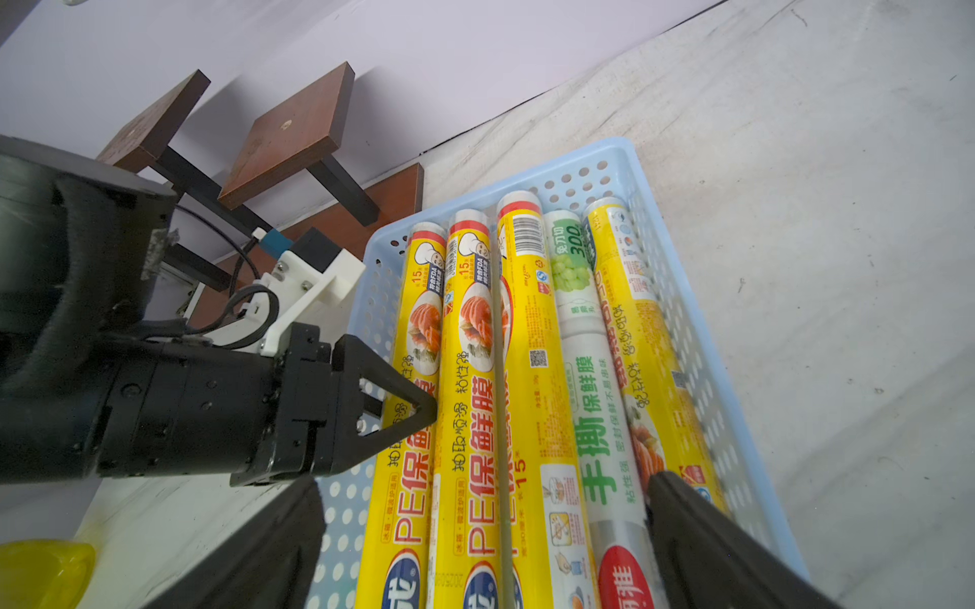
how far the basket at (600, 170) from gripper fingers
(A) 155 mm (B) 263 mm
B
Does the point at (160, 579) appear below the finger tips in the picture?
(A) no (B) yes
B
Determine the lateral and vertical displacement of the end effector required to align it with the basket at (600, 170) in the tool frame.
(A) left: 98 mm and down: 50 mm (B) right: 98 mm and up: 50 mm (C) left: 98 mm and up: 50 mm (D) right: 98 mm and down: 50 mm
B
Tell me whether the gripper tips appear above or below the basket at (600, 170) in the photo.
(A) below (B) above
A
